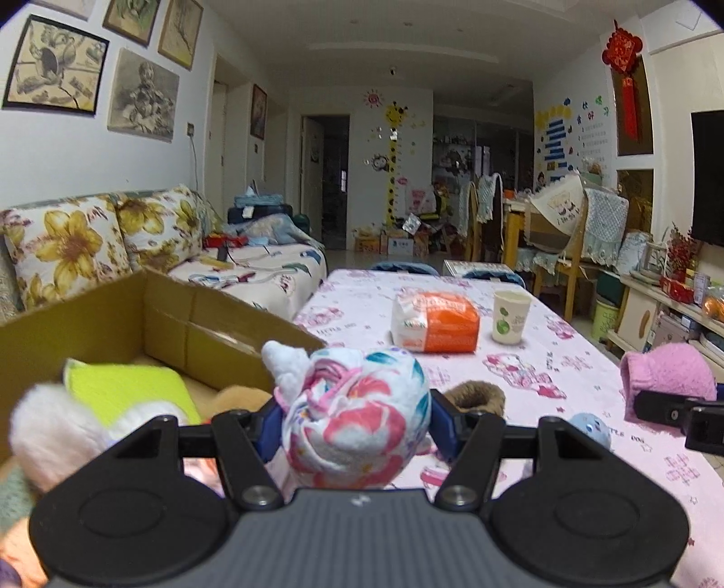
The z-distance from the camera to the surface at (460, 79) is 2.81 m.
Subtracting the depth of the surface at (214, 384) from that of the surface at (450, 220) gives 3.53 m.
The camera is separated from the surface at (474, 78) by 2.72 m.
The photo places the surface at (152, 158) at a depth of 1.32 m.
